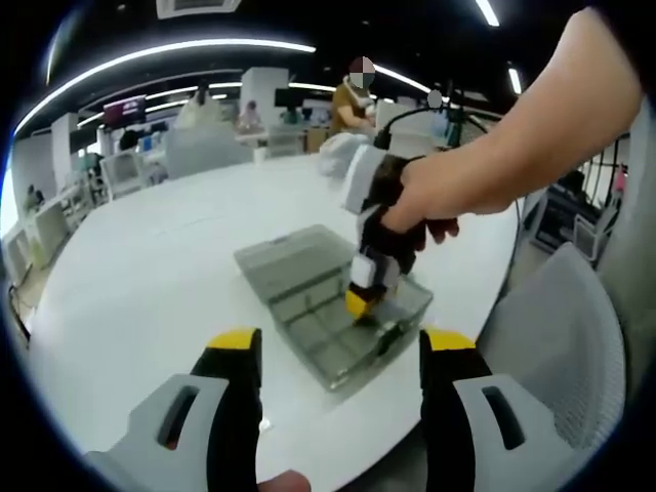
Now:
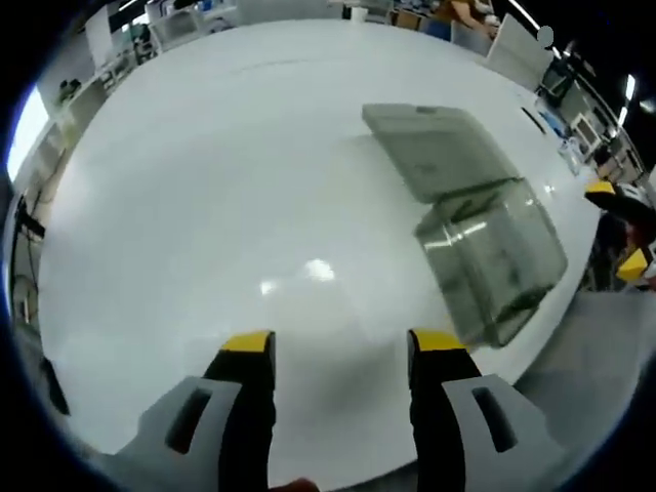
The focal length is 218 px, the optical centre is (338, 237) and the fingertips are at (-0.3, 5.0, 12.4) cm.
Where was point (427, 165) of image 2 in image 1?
[276, 280]
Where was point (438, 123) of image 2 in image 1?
[291, 247]
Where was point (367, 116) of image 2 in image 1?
[237, 259]
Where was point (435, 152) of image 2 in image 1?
[287, 269]
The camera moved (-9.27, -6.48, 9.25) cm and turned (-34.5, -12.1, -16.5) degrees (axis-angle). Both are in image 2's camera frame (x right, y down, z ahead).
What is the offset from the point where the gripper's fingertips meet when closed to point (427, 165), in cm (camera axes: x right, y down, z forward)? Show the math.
Same point in image 1: (276, 280)
Lens distortion: too large to triangulate
Estimated depth ≈ 17.6 cm
Right of the camera ≈ 8.0 cm
Down from the camera ≈ -6.4 cm
Offset = (right, down, depth) - fingertips = (8.0, -6.4, 17.6) - (-0.3, 5.0, 12.4) = (8.3, -11.4, 5.2) cm
Would closing now pinch that exact spot? no
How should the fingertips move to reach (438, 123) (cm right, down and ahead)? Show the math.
Same point in image 1: (291, 247)
Lens distortion: too large to triangulate
Estimated depth ≈ 22.0 cm
Right of the camera ≈ 12.3 cm
Down from the camera ≈ -13.9 cm
Offset = (right, down, depth) - fingertips = (12.3, -13.9, 22.0) - (-0.3, 5.0, 12.4) = (12.6, -18.9, 9.6) cm
Would closing now pinch that exact spot? no
